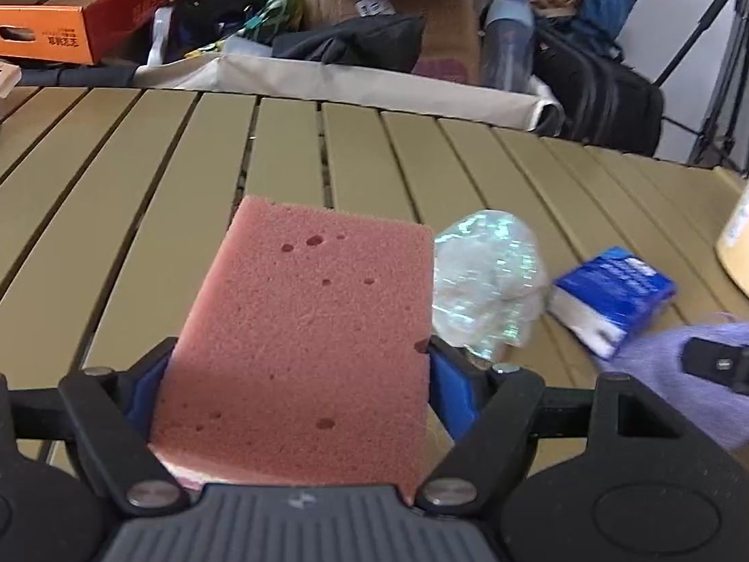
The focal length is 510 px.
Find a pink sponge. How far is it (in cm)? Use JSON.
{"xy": [297, 376], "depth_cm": 12.0}
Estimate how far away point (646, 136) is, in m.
0.714
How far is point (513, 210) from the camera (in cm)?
36.6
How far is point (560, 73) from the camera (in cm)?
56.2
